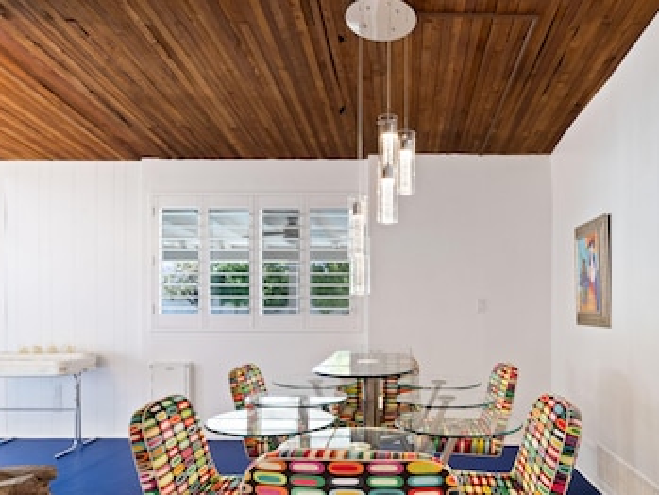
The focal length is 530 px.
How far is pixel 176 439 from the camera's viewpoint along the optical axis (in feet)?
7.12

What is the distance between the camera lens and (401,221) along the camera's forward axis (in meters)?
5.09

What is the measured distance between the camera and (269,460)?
1328mm

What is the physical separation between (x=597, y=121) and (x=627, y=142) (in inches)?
24.9

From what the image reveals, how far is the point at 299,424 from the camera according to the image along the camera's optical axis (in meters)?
2.25

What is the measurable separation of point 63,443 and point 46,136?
2.74m

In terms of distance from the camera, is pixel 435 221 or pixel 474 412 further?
pixel 435 221

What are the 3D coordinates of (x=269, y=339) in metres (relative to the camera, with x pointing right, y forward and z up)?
(-0.56, 5.23, -0.90)

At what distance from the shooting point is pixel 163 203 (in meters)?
5.45

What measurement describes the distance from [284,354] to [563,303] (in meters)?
2.65

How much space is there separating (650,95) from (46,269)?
17.6 feet

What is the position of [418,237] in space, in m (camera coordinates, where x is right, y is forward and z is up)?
(0.87, 5.07, 0.09)

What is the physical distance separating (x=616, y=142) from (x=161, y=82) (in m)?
2.91

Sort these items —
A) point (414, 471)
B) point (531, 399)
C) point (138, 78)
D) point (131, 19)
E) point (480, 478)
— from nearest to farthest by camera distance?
point (414, 471)
point (480, 478)
point (131, 19)
point (138, 78)
point (531, 399)

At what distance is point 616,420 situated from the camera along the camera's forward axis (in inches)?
122

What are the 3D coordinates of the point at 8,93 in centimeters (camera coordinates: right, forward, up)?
(-211, 401, 101)

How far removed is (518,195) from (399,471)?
13.9 ft

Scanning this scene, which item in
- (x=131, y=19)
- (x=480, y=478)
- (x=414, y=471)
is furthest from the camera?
(x=131, y=19)

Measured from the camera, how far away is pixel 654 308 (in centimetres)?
256

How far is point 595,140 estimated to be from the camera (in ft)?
11.8

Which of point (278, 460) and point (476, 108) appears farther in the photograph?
point (476, 108)

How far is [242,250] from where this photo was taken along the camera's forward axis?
5350 mm

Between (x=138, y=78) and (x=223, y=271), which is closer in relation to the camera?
(x=138, y=78)
